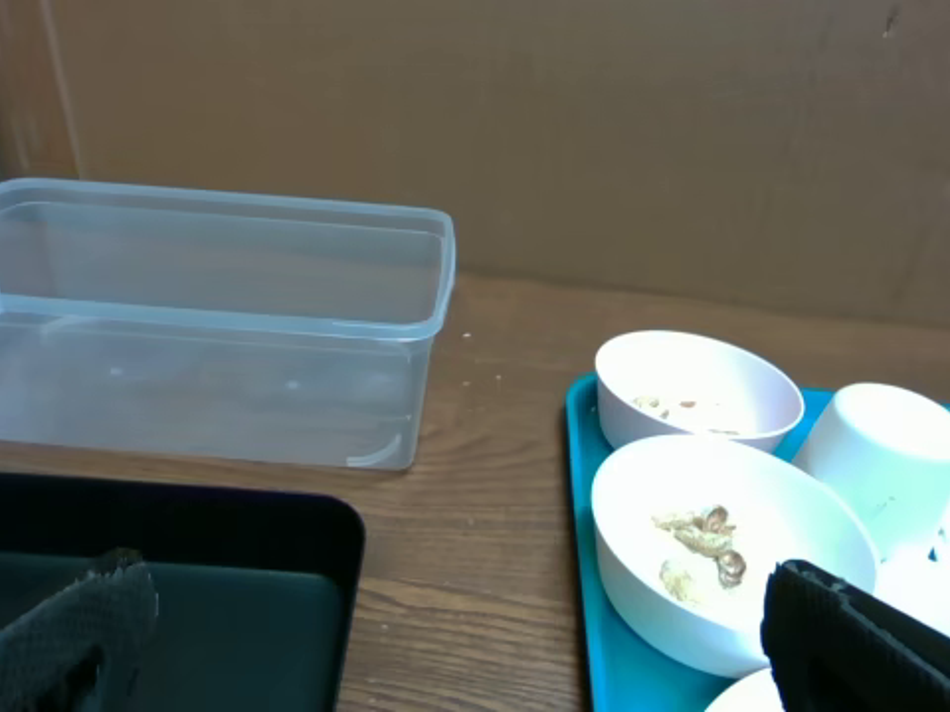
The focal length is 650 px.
- sideways offset of the teal tray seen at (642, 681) from fingertips: 7.5 centimeters right.
- fingertips to the white bowl seen at (677, 473): 25.1 centimeters.
- the teal tray distance to camera: 26.2 centimeters.
